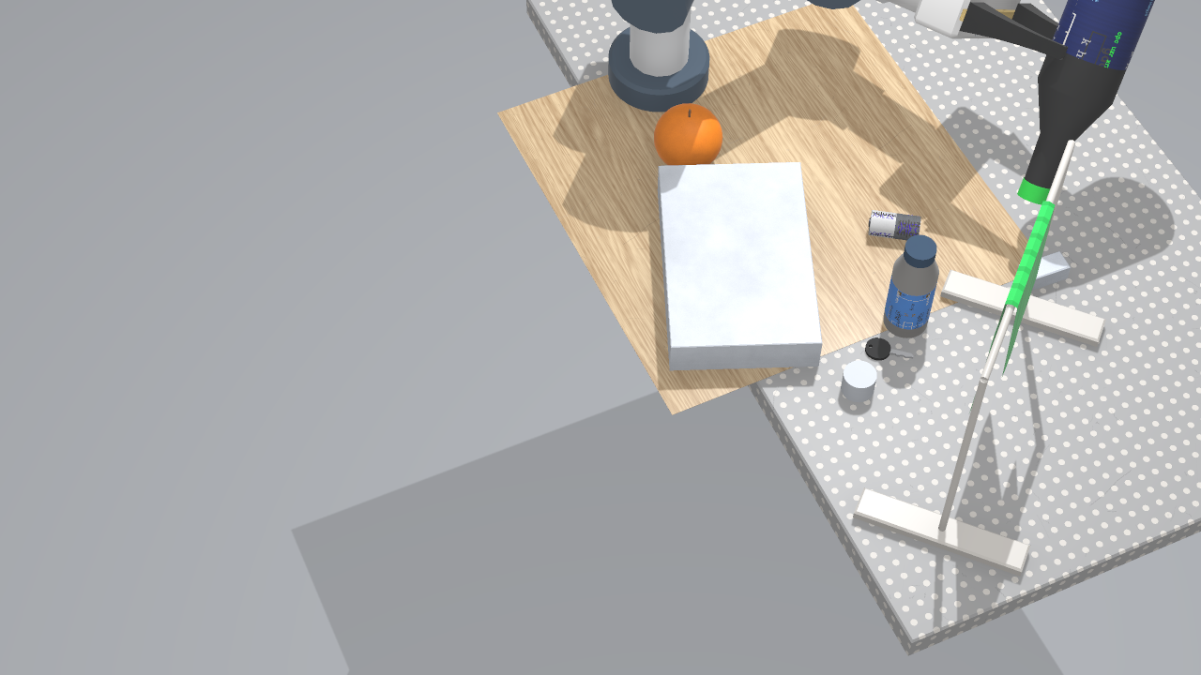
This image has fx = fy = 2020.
Is point x=923, y=106 more than 1.5 m from where the picture was taken? Write 1 for yes and 0 for no. -> 1
which one is more distant the bottle seen at x=912, y=288 or point x=170, y=383 -> point x=170, y=383
Is the gap between the camera and the battery seen at x=893, y=225 smaller than 4 m? Write 1 for yes and 0 for no. -> 1
How far from the camera would you say point x=894, y=303 is? [metres] -> 1.95
From this vantage point, how far off is the box seen at x=737, y=267? [metres] -> 1.99
Which has the lower depth value, point x=291, y=428 or point x=817, y=226? -> point x=817, y=226
